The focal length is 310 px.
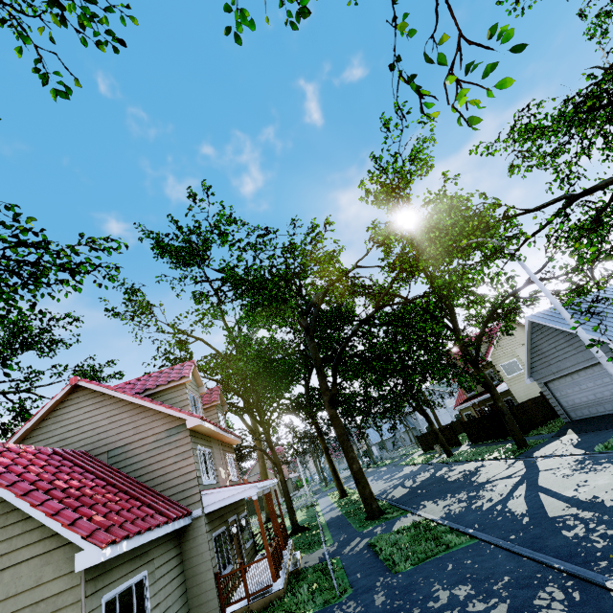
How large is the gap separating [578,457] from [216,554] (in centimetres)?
1511

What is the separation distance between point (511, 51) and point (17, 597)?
1139 cm

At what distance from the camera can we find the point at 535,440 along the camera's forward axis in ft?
63.6

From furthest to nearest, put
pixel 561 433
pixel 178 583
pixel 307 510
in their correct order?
1. pixel 307 510
2. pixel 561 433
3. pixel 178 583

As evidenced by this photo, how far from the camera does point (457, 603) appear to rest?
6.30m

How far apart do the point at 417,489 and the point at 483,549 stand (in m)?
12.7

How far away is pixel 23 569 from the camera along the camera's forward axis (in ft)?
19.9

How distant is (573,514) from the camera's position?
27.1 feet

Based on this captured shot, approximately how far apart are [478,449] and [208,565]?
22.8 m

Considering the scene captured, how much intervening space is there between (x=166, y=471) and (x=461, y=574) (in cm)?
969

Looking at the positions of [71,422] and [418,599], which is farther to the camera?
[71,422]

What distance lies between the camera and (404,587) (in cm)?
778

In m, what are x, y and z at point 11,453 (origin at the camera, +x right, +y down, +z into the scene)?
(-7.68, 3.84, 8.00)

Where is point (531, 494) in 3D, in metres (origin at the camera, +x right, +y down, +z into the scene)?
(8.01, 6.71, 10.93)

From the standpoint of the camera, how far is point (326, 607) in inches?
328

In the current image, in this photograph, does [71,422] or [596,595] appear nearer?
[596,595]

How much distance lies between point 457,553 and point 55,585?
9663 mm

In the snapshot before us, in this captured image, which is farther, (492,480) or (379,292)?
(379,292)

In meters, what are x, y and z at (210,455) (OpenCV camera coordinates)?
(-4.29, 6.64, 13.66)

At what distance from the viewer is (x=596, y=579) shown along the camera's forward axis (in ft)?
18.1

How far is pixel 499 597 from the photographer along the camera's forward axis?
237 inches

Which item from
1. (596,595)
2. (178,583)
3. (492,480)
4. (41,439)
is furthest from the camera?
(492,480)

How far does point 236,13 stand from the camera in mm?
3584
